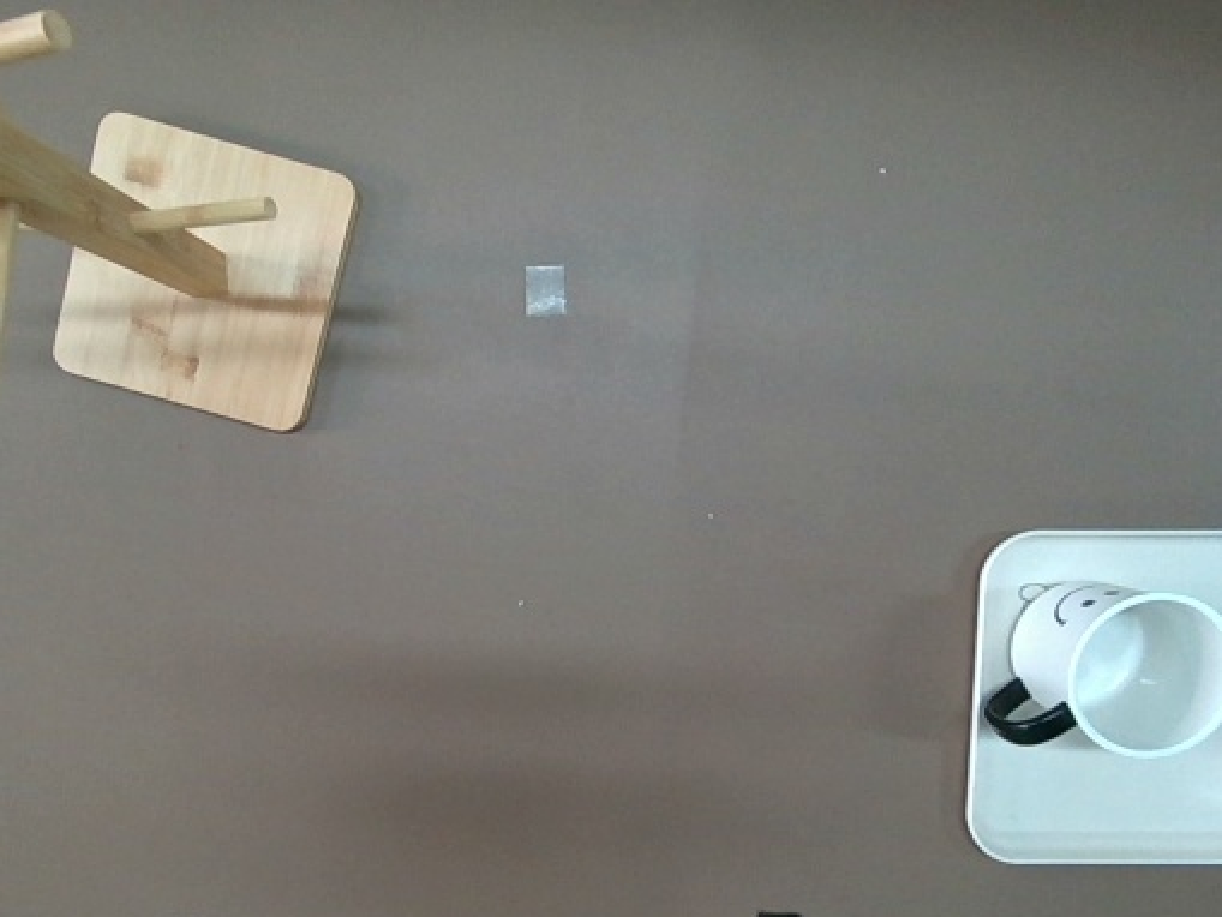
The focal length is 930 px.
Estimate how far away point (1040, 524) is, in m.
0.585
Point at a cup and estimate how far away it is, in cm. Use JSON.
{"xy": [1127, 666], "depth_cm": 58.6}
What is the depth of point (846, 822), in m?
0.614
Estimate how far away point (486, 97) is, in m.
0.557
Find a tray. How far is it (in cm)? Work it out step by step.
Position in the image: (1062, 802)
Edge pixels: (1136, 534), (1136, 862)
Apparent size = 862 - 534 = 328 px
Real size: about 21.9 cm
Depth = focal length * real size / apparent size = 930 * 21.9 / 328 = 62.1 cm
